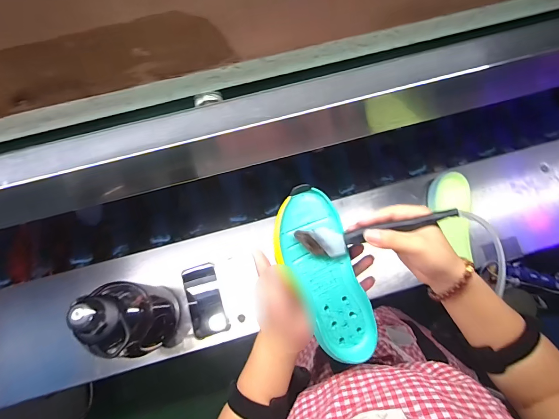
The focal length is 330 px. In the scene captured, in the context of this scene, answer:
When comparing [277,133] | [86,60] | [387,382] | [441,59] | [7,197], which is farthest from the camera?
[277,133]

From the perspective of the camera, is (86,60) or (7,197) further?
(7,197)

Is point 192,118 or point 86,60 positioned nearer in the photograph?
point 86,60

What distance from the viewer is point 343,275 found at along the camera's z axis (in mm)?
378

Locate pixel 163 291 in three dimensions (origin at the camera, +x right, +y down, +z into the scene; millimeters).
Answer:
(-247, 176, 744)

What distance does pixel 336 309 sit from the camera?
0.38 meters

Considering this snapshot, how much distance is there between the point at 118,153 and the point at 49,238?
2.232ft

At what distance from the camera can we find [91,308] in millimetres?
544

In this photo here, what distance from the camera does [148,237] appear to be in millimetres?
852

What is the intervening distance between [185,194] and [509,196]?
0.80 meters

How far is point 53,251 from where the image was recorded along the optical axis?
0.92 metres

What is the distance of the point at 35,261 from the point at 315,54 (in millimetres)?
888

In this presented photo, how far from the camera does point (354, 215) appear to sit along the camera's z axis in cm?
76.8

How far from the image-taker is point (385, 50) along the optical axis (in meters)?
0.39

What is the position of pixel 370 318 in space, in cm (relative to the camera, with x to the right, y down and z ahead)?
(10.5, 12.5, 37.2)

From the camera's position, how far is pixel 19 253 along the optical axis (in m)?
0.90

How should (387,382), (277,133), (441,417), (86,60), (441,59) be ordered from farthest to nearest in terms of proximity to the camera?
1. (277,133)
2. (441,59)
3. (387,382)
4. (441,417)
5. (86,60)

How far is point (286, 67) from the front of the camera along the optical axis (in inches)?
15.53

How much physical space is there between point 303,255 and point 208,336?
450 mm

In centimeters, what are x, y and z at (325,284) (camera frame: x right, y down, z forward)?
(5.3, 8.6, 37.7)

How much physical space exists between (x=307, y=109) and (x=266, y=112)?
1.81 inches

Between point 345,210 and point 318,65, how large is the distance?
431 millimetres
